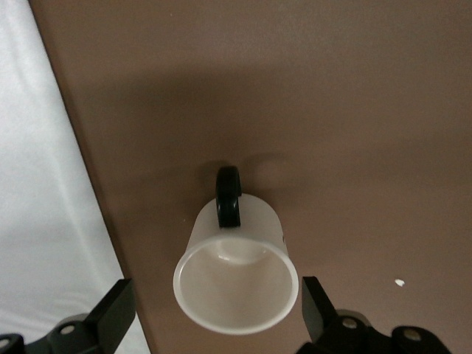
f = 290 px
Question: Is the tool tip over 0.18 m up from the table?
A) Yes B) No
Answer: B

